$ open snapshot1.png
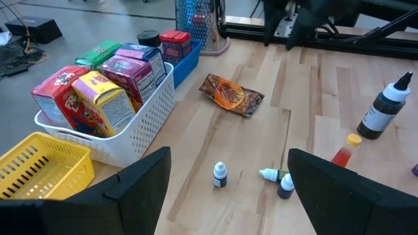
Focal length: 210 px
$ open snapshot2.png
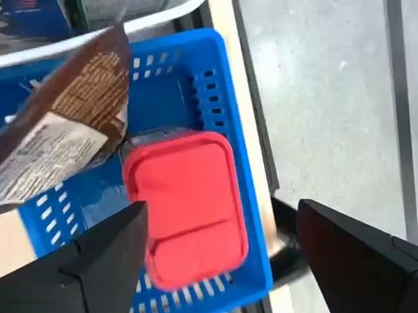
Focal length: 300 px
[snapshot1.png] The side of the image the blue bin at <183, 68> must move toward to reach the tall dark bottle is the right.
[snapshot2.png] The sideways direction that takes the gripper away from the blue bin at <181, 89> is right.
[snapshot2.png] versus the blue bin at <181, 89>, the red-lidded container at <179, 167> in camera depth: closer
